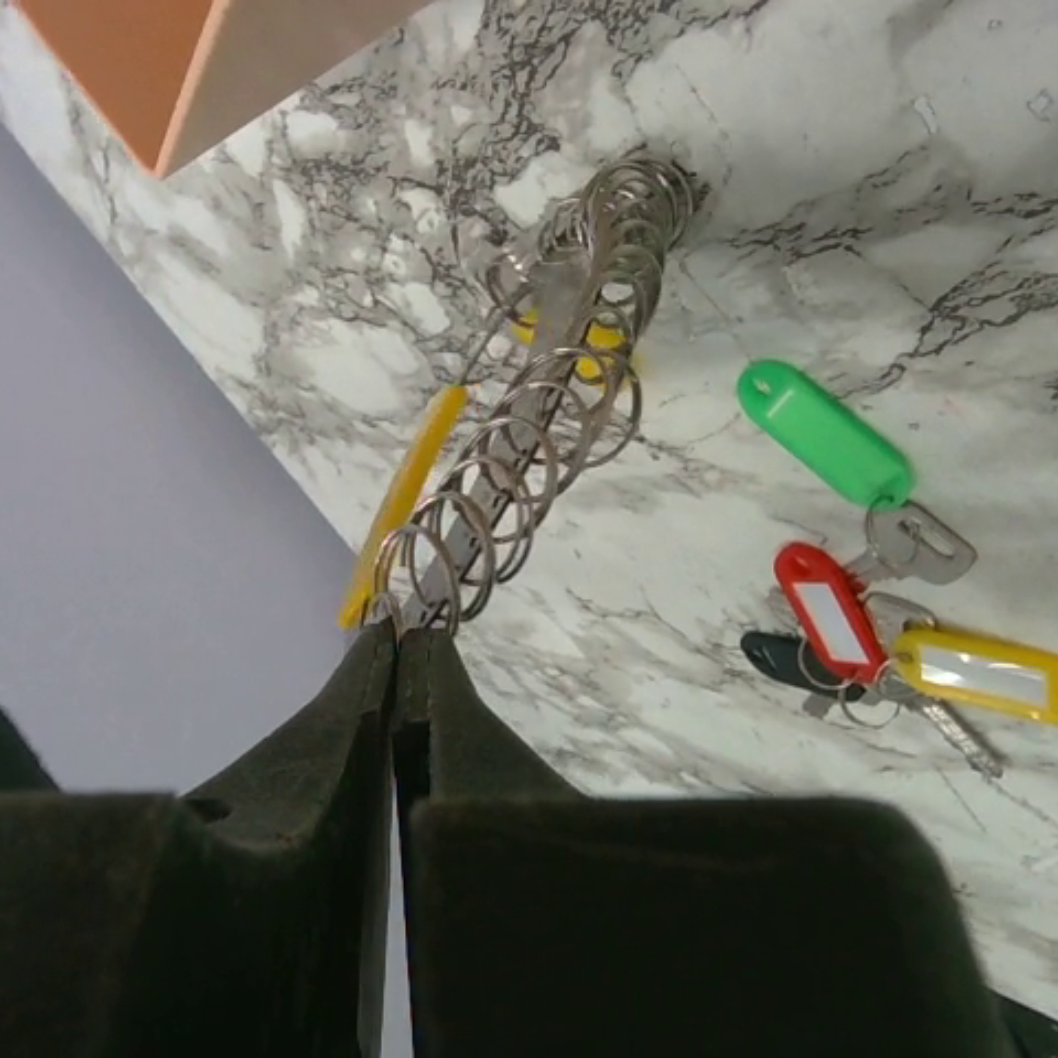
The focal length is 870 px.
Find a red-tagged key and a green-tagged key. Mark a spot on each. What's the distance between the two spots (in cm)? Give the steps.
Red-tagged key: pixel (821, 589), depth ≈ 24.7 cm
Green-tagged key: pixel (860, 463), depth ≈ 20.4 cm
Offset in the image plane ≈ 3.4 cm
Depth offset = 24.7 − 20.4 = 4.3 cm
Straight-line distance = √(offset in the image plane² + depth offset²) = √(3.4² + 4.3²) = 5.5 cm
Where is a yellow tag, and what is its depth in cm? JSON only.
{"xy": [1021, 682], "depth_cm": 21.4}
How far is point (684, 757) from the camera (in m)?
0.424
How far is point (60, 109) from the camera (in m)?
0.427
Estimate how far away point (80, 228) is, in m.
0.563
